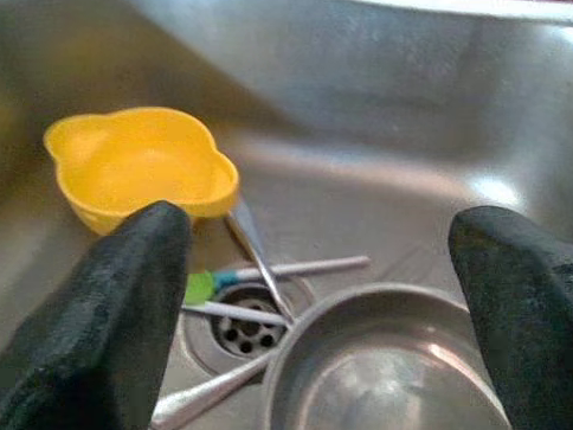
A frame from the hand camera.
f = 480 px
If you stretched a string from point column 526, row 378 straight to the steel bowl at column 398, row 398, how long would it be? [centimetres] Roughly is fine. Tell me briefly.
Close to 20 cm.

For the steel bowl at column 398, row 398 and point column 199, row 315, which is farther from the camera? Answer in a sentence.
Point column 199, row 315 is the farther one.

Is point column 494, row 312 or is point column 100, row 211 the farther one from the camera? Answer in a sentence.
Point column 100, row 211 is farther.

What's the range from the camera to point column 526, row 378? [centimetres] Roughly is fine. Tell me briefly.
Roughly 7 cm from the viewpoint.

